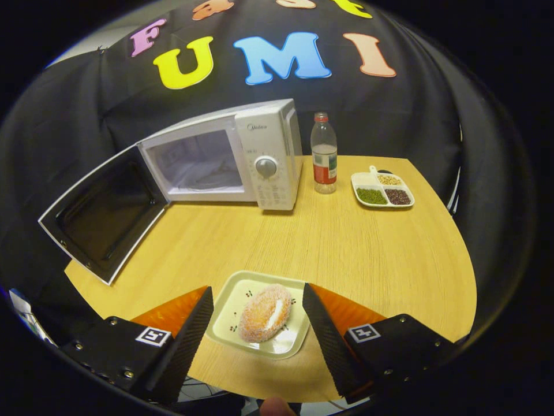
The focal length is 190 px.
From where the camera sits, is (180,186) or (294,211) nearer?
(294,211)

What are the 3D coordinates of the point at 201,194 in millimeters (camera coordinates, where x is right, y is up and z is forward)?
(-198, 42, 458)

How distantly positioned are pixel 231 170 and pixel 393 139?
643 mm

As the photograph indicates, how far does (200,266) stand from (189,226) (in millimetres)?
146

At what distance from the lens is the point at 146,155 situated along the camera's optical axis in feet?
1.30

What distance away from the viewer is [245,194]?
16.97 inches

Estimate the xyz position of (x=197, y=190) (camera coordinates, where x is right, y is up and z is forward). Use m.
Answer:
(-0.216, 0.054, 0.466)

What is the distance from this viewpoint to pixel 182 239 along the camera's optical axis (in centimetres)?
38.4

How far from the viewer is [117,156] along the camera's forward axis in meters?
0.30

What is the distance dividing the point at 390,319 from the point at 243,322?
0.18 meters

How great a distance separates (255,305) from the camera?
0.674ft

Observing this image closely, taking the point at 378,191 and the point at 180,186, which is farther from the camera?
the point at 180,186

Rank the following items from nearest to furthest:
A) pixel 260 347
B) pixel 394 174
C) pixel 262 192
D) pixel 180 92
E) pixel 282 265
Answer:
pixel 260 347 → pixel 282 265 → pixel 262 192 → pixel 394 174 → pixel 180 92

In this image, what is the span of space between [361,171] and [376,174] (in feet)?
0.20

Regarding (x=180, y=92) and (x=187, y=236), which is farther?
(x=180, y=92)

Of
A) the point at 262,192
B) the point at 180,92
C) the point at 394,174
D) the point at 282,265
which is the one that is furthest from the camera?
the point at 180,92

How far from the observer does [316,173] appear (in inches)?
16.82

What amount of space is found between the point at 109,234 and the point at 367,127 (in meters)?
0.91

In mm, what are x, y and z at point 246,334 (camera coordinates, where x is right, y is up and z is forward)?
(-32, -178, 177)

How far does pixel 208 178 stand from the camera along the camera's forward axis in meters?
0.51

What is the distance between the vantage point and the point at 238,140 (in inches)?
13.12

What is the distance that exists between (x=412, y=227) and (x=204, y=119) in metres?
0.49

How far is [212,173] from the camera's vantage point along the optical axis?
0.51 meters
